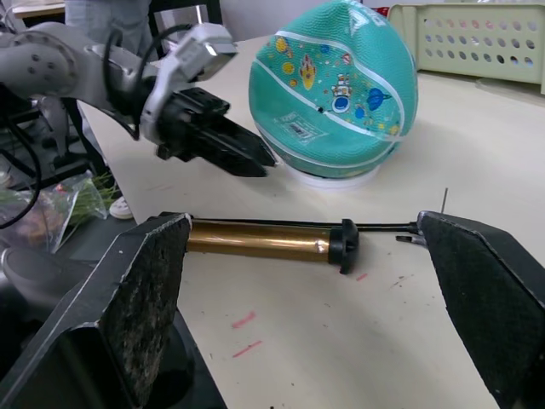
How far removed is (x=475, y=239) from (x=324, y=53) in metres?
0.301

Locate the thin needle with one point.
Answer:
(444, 200)

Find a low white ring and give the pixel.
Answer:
[333, 184]

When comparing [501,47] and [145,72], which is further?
[501,47]

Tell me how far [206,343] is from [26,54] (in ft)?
0.927

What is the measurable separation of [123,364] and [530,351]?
0.075 m

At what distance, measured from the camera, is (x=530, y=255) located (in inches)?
2.67

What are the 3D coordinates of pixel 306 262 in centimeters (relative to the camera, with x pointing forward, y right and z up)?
(28.5, 2.8, -5.3)

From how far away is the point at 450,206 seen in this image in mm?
321

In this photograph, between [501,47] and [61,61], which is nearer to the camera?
[61,61]

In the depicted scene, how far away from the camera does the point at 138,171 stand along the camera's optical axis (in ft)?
1.348

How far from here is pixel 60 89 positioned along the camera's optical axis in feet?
0.989

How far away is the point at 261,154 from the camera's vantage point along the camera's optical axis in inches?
11.75

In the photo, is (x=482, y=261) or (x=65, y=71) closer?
(x=482, y=261)

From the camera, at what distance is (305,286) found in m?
0.266

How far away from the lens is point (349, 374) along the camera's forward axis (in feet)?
0.695

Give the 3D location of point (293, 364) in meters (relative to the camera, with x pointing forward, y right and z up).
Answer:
(0.220, 0.013, -0.109)

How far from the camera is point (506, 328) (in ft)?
0.215

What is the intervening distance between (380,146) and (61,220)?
1.388 metres
